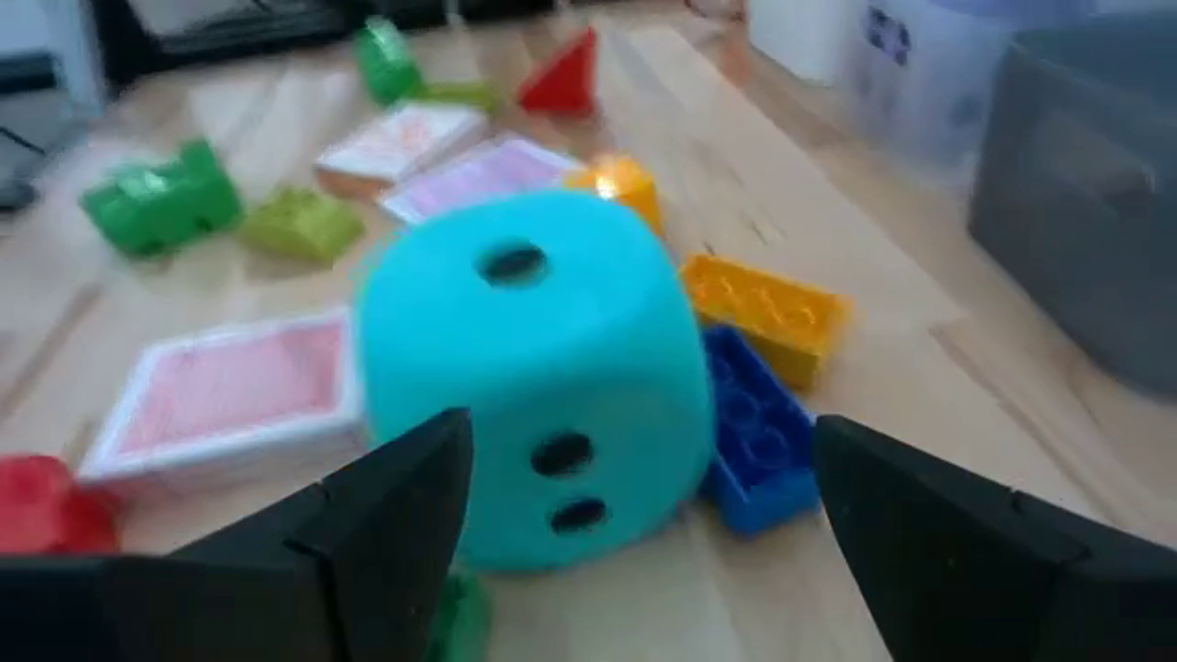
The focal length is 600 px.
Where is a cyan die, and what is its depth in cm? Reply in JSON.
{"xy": [525, 320], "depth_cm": 12.8}
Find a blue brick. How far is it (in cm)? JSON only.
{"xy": [762, 484], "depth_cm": 16.7}
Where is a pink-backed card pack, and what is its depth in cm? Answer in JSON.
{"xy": [239, 407], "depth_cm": 20.6}
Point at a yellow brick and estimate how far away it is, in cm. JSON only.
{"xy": [791, 319], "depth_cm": 21.2}
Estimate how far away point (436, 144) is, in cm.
35.3
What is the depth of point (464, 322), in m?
0.130
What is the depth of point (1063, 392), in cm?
20.1
